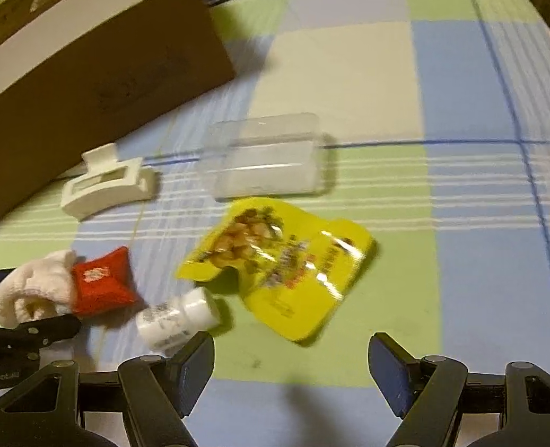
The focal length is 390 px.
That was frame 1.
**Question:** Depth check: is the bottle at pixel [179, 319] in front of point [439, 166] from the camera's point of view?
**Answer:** Yes

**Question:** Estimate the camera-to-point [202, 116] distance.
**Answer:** It's 13.9 in away.

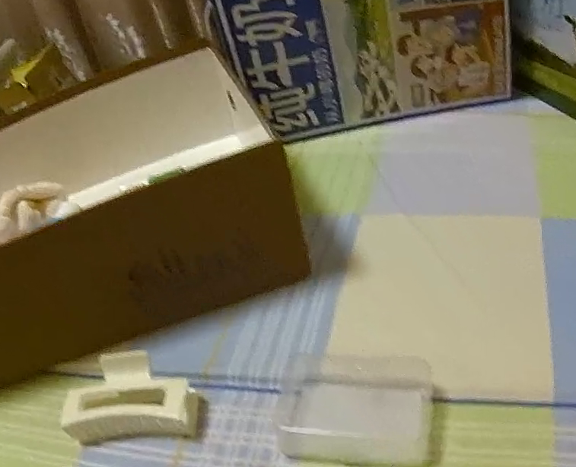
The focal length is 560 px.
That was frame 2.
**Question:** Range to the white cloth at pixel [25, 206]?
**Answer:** 19.5 in, roughly.

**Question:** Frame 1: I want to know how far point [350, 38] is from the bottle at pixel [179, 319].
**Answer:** Somewhere around 12.1 in.

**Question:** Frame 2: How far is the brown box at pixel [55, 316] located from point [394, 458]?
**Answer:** About 9.5 in, straight-line.

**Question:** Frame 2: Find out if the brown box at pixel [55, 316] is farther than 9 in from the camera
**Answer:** Yes

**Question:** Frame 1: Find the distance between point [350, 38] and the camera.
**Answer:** It's about 14.2 in away.

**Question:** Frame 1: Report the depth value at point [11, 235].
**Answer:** That's 14.0 in.

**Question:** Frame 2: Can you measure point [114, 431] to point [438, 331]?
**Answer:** approx 8.6 in

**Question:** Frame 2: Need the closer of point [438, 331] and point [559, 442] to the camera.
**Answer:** The nearer one is point [559, 442].

